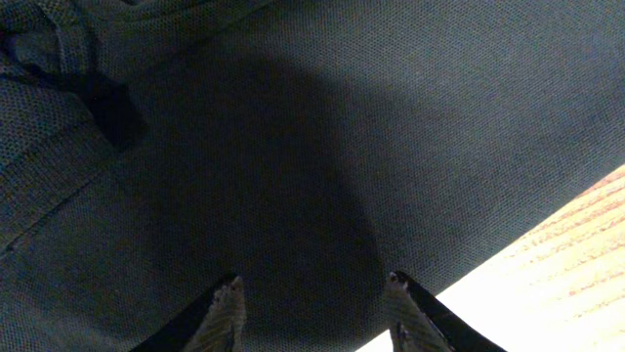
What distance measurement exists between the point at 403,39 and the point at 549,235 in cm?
8.7

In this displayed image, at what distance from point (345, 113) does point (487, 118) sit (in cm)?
5.0

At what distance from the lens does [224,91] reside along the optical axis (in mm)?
105

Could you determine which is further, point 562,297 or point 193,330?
point 562,297

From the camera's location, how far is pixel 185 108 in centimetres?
10.5

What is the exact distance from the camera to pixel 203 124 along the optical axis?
0.345ft

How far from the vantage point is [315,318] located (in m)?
0.107

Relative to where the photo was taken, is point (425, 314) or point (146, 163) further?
point (146, 163)

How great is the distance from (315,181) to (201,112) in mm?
44

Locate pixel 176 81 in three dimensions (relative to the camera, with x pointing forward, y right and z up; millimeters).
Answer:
(104, -46, 31)

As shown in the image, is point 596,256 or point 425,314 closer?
point 425,314

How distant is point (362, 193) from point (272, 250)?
3.6cm

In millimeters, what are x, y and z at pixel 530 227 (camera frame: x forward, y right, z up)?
(109, 75, -18)

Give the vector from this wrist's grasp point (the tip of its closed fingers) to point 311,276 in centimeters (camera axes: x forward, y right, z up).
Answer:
(1.2, 0.0, 0.0)

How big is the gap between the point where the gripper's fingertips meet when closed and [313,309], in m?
0.016

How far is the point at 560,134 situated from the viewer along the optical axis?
0.109 meters

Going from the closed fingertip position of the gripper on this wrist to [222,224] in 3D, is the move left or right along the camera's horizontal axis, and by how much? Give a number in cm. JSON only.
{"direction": "left", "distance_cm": 3.0}

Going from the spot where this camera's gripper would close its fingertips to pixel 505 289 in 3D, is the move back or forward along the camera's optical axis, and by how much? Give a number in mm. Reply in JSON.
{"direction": "forward", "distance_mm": 19}

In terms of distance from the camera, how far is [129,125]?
104 millimetres

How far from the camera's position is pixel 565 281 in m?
0.114

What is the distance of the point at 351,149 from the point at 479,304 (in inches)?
2.90

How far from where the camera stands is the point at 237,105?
10.6cm

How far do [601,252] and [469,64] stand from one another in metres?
0.083

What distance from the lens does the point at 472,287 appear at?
4.50 inches

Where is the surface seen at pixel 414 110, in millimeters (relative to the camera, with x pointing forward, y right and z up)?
(110, 35, 23)
